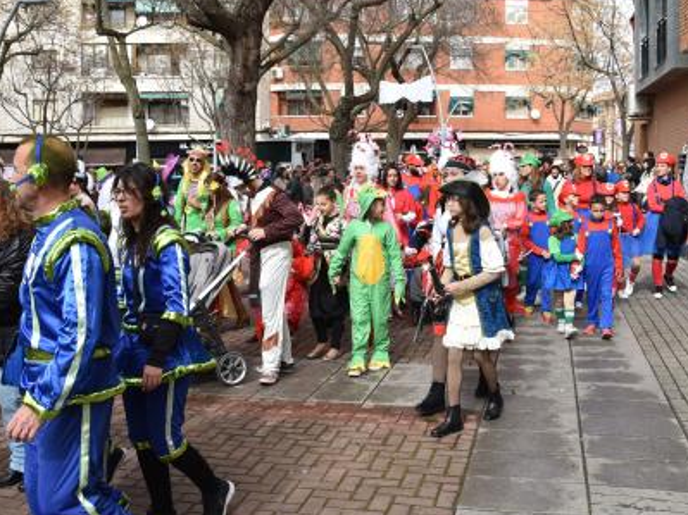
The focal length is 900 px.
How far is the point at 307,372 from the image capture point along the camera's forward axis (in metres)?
8.07

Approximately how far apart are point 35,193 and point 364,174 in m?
5.33

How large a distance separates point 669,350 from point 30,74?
39968 millimetres

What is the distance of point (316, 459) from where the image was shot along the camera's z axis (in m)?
5.68

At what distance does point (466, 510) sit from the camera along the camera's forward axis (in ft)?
15.7

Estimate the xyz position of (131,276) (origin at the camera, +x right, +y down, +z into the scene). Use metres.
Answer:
(-1.01, 0.09, 4.27)

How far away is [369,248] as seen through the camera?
7.87 m

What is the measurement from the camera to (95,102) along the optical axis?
172 feet

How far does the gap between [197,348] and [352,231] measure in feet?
12.2

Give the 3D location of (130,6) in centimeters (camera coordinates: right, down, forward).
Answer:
(-1182, -1392, 4917)

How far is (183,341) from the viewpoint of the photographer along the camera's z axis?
14.0ft

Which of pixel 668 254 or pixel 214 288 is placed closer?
pixel 214 288

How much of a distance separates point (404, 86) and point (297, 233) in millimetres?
16208

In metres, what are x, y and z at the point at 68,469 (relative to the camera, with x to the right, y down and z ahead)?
(-1.05, 0.81, 3.41)

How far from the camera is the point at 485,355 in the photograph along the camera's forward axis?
6334mm

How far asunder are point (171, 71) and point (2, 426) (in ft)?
154

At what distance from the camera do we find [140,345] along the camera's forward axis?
4.23 metres

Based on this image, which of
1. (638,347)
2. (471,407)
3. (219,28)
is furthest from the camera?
(219,28)

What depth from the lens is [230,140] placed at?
15.5 meters

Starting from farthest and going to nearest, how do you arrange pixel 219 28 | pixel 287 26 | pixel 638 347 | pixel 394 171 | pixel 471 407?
1. pixel 287 26
2. pixel 219 28
3. pixel 394 171
4. pixel 638 347
5. pixel 471 407

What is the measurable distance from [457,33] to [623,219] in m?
27.5

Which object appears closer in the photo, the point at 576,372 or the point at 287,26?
the point at 576,372

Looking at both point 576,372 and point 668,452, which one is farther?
point 576,372
